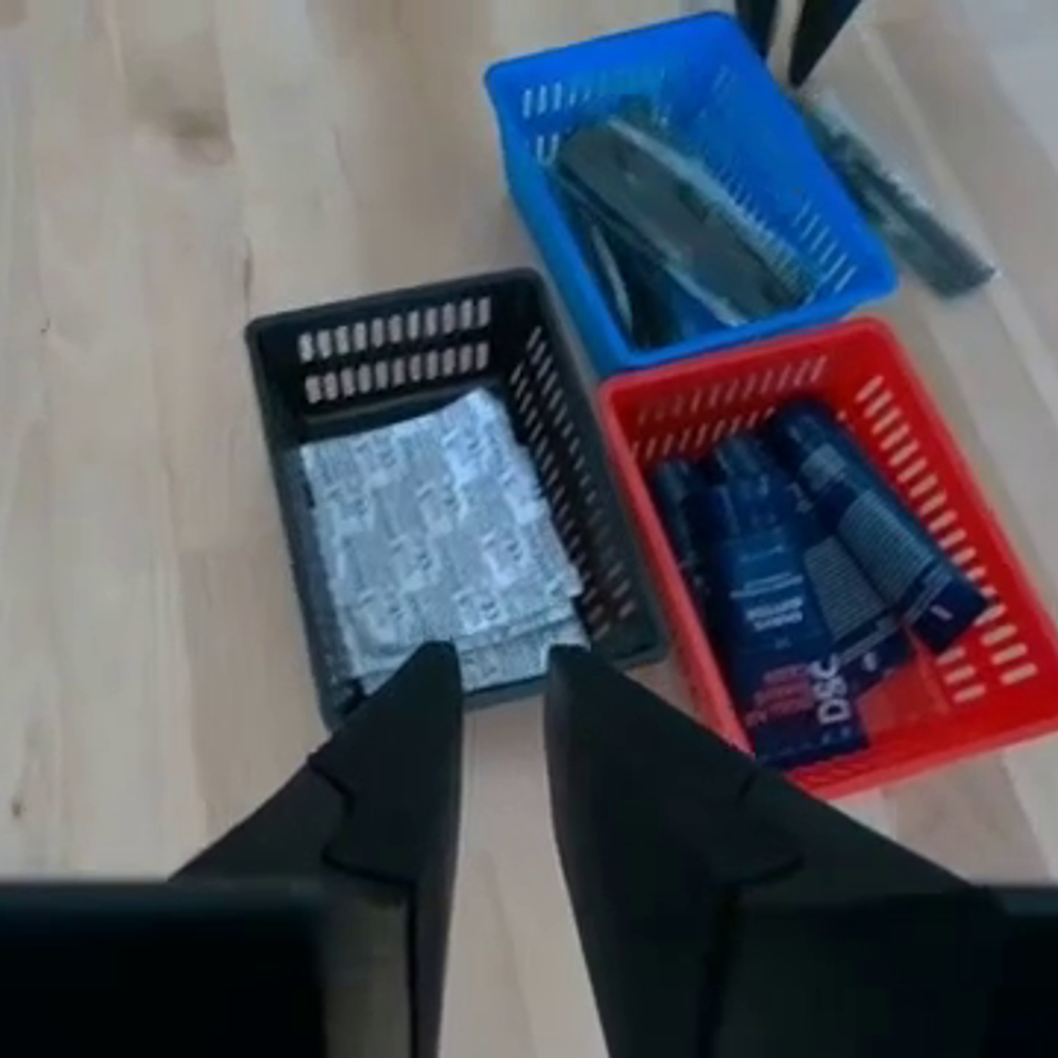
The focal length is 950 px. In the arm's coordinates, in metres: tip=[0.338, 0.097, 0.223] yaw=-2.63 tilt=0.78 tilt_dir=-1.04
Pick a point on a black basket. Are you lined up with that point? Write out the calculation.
Black basket: at (433, 515)
Where the gripper would land if lowered straight down: (464, 861)
Gap right in the picture: about -0.011 m
Gap up in the picture: about 0.122 m
Picture right, in the arm's axes = (cos(yaw), sin(yaw)) = (cos(-2.63), sin(-2.63)) = (-0.872, -0.490)
Picture up, in the arm's axes = (-sin(yaw), cos(yaw)) = (0.490, -0.872)
Move = gap right * picture right + gap up * picture up = -0.011 * (-0.872, -0.490) + 0.122 * (0.490, -0.872) = (0.069, -0.101) m
Goal = tip + move = (0.338, 0.097) + (0.069, -0.101) = (0.407, -0.004) m
Distance to move = sqrt(0.069^2 + (-0.101)^2) = 0.122 m
Lined up (within 0.02 m)? 0.122 >= 0.02, so no
